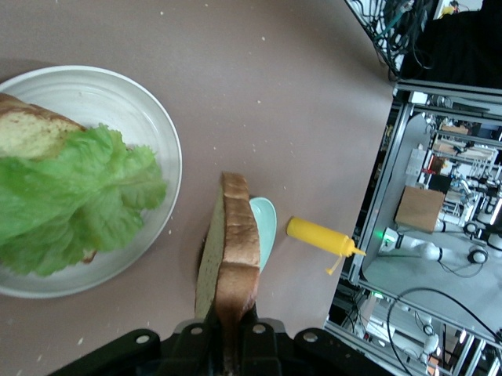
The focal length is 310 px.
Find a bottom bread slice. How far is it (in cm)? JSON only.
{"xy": [27, 132], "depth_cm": 19.6}
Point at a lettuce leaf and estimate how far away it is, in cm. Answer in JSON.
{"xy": [74, 196], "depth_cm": 23.7}
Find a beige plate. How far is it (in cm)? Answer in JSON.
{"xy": [161, 129], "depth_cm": 31.5}
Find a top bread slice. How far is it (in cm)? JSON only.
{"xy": [227, 255], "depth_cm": 14.1}
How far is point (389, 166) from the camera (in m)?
1.96
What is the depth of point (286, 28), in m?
0.48
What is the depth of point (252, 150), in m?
0.51
